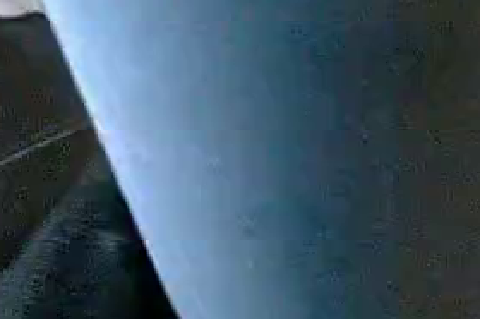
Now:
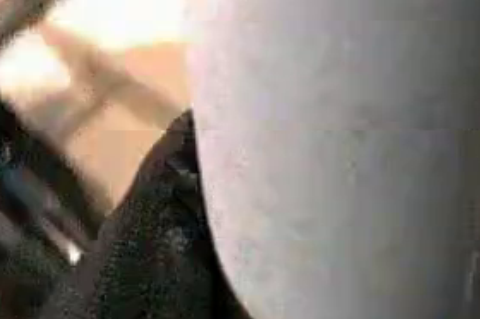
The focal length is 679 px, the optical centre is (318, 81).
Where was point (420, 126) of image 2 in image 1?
moved
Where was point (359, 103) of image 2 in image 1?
moved
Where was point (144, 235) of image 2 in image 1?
on the gripper
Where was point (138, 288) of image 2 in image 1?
on the gripper
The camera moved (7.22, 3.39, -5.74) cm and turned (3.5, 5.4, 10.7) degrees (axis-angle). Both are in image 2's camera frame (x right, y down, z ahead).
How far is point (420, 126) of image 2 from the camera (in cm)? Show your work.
In image 1: it moved, so can't triangulate
Depth by eye ≈ 5.1 cm
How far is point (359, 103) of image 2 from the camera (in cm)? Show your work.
In image 1: it moved, so can't triangulate
Depth by eye ≈ 5.1 cm
